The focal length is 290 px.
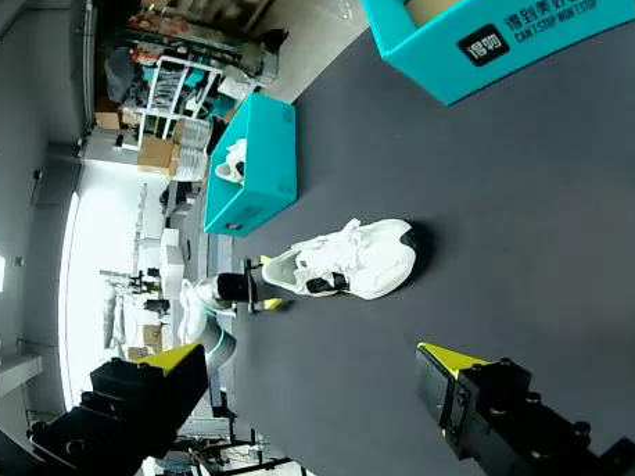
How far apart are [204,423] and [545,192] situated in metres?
2.58

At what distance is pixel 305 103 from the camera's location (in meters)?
0.73

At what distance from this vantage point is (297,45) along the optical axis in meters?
2.70

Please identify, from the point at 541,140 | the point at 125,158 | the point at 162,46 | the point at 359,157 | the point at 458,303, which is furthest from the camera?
the point at 125,158

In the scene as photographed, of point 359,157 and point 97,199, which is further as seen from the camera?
point 97,199

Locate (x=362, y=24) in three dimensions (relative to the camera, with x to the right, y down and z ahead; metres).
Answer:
(0.359, -1.664, 1.807)

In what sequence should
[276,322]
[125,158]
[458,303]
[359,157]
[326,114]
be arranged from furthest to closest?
1. [125,158]
2. [276,322]
3. [326,114]
4. [359,157]
5. [458,303]

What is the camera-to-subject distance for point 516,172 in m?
0.28

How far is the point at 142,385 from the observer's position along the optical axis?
0.209ft

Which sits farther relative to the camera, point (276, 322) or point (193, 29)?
point (193, 29)

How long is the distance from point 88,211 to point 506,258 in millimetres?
5304

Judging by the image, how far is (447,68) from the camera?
295 mm

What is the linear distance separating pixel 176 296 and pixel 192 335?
1.63m

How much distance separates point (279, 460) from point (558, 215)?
7.061ft

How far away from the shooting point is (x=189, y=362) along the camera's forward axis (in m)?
0.09

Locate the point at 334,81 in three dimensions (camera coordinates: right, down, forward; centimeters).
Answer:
(4.3, -37.5, 62.6)

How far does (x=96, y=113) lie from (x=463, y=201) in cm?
521.3

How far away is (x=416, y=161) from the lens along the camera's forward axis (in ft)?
1.36

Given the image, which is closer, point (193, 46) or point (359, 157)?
point (359, 157)

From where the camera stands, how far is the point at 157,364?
0.254ft

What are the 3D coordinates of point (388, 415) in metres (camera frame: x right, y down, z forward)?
(0.114, 0.279, 0.389)

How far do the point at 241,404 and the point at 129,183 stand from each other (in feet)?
15.18

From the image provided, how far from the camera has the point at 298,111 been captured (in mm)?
754
